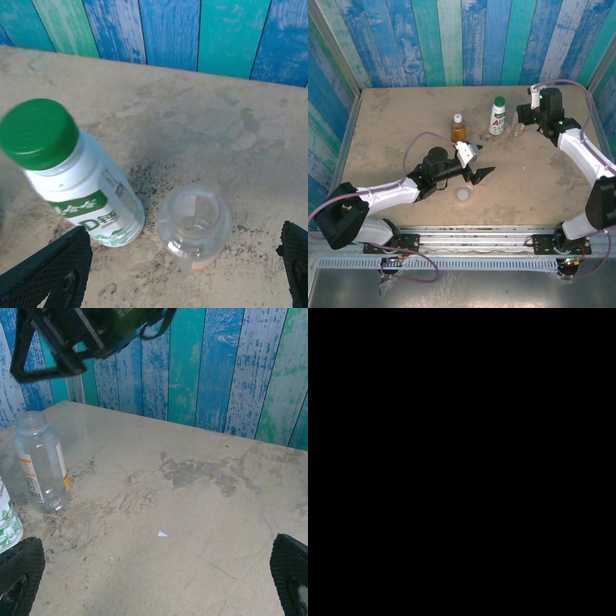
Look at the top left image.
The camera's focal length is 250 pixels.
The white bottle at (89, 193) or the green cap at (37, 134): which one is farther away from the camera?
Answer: the white bottle
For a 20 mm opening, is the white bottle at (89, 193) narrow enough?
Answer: no
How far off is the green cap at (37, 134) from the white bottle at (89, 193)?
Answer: 5.5 cm
